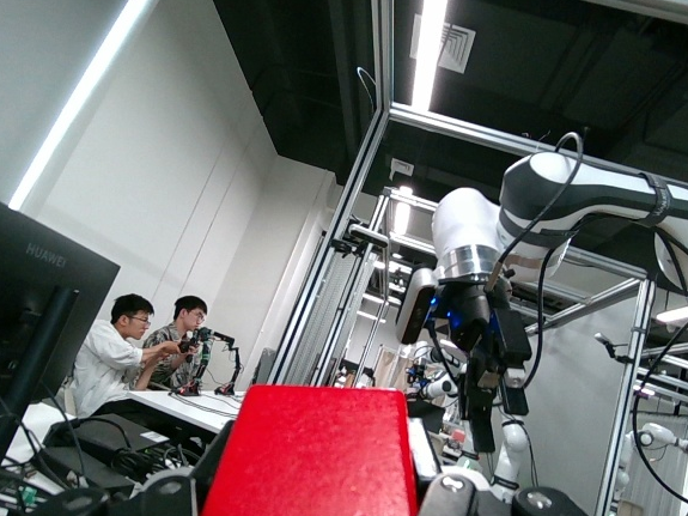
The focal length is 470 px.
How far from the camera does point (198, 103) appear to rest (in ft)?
12.34

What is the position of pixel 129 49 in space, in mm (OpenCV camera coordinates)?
(-1303, -1268, 2854)

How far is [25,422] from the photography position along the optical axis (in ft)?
3.56

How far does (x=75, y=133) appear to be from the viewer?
8.696 feet

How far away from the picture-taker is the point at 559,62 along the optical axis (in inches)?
129.57

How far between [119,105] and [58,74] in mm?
442

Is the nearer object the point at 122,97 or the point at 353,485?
the point at 353,485

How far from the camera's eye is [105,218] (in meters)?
3.08

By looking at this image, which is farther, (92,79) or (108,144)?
(108,144)

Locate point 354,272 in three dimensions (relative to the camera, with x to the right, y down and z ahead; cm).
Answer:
(3.9, 5.2, 165.5)

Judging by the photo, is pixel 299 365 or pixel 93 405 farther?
pixel 93 405

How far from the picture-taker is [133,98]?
3062 mm

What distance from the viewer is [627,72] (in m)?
3.16

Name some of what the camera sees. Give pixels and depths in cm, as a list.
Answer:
- monitor (26, 321): 81.2 cm

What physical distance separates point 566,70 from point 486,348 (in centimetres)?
350.7

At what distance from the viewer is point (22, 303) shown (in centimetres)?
80.4

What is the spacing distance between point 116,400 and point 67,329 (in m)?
1.28

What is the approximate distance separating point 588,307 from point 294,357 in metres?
1.94
